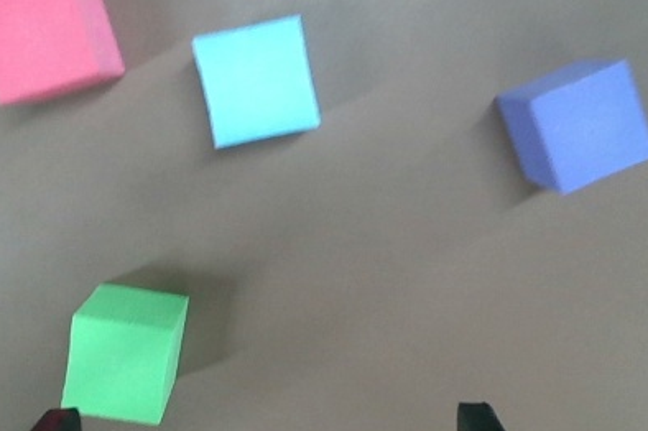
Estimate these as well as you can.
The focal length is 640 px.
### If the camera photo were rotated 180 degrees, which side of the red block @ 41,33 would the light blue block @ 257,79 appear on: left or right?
Left.

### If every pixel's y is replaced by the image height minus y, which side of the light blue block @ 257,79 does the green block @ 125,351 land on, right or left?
Left.

